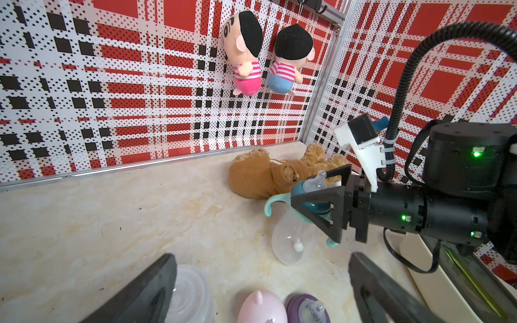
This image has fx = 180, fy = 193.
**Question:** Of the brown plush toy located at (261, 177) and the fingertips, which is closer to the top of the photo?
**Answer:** The brown plush toy located at (261, 177).

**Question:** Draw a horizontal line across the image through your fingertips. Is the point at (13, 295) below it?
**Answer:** Yes.

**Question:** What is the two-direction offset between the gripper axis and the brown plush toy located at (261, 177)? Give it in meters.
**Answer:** Right: 0.001 meters and down: 0.135 meters.

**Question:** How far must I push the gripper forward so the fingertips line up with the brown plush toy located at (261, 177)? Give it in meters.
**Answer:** 0.293 meters.

